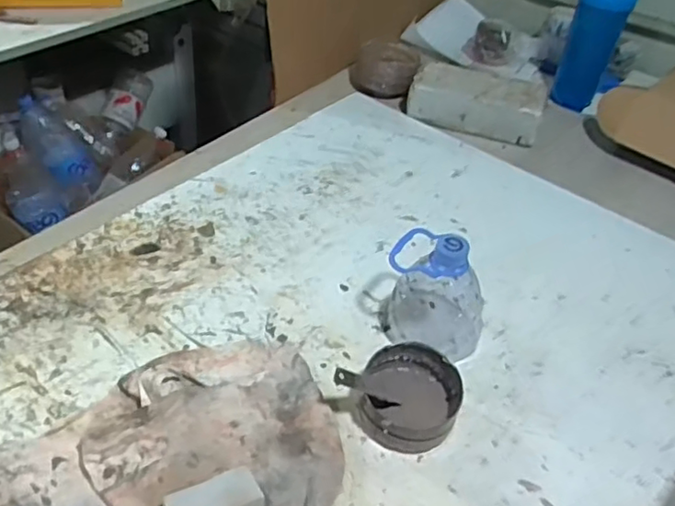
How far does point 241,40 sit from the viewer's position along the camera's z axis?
5.560 feet

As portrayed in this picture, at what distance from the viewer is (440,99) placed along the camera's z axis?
101.8cm

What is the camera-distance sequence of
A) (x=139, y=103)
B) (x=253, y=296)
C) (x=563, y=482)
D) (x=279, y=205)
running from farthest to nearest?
(x=139, y=103), (x=279, y=205), (x=253, y=296), (x=563, y=482)

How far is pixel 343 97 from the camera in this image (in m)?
1.084

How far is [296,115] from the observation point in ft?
3.389

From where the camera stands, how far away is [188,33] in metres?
1.942

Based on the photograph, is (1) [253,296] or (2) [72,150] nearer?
(1) [253,296]

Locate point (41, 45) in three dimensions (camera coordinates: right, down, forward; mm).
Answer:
(-577, -405, 1246)

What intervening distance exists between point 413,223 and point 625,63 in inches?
27.84

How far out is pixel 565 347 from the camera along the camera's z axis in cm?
69.1

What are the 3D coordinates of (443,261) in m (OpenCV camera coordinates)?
(0.100, 0.008, 0.601)

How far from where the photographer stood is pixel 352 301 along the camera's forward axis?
707 millimetres

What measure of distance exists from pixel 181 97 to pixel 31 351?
154.9 centimetres

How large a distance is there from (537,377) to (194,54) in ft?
5.433

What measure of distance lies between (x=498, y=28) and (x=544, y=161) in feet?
1.217

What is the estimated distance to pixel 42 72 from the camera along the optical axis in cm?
165.7

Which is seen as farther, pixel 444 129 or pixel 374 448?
pixel 444 129

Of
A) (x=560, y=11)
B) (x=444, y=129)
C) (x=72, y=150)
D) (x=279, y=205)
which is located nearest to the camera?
(x=279, y=205)

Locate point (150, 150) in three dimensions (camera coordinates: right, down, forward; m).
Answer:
(-0.488, -0.267, 1.663)

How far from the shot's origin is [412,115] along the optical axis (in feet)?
3.426

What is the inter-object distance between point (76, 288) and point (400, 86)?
633mm

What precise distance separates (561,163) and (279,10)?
0.500 meters

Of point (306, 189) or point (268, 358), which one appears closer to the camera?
point (268, 358)
